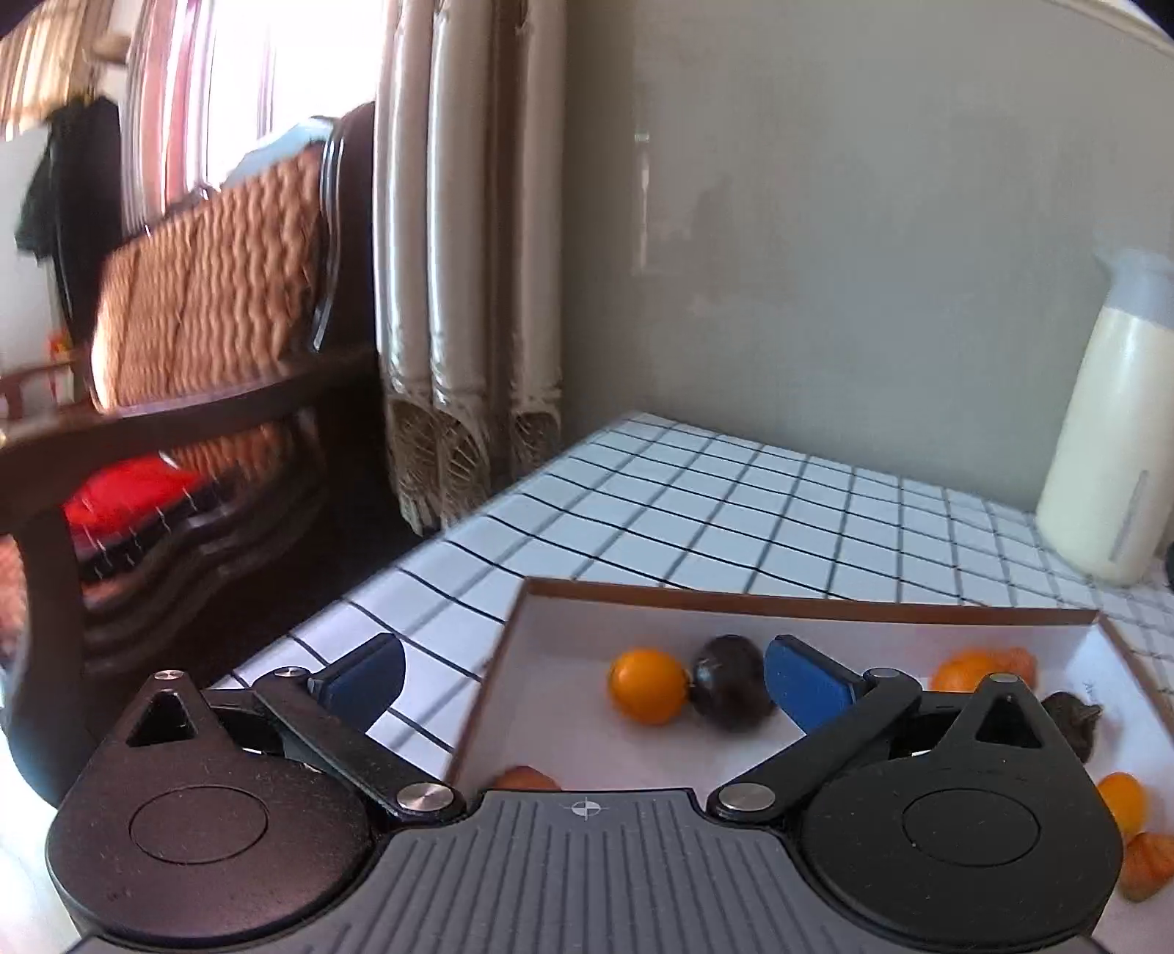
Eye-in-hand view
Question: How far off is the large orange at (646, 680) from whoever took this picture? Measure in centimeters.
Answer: It's about 21.3 cm away.

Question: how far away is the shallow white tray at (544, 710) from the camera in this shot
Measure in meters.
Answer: Roughly 0.222 m.

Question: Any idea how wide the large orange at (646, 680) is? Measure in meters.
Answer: I'd estimate 0.033 m.

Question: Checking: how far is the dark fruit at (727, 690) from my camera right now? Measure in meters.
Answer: It's about 0.206 m away.

